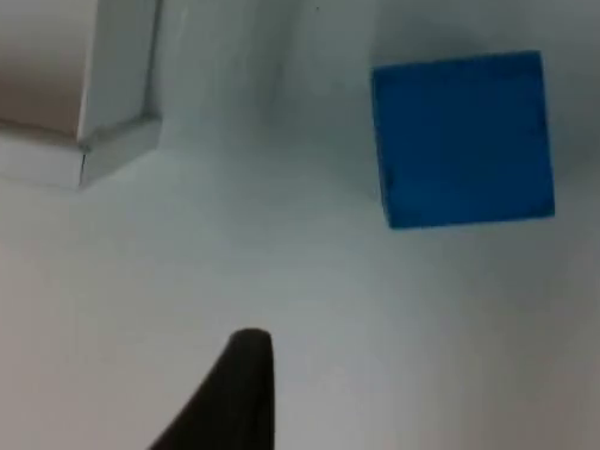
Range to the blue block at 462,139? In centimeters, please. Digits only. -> 21.2
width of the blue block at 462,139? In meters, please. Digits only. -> 0.049
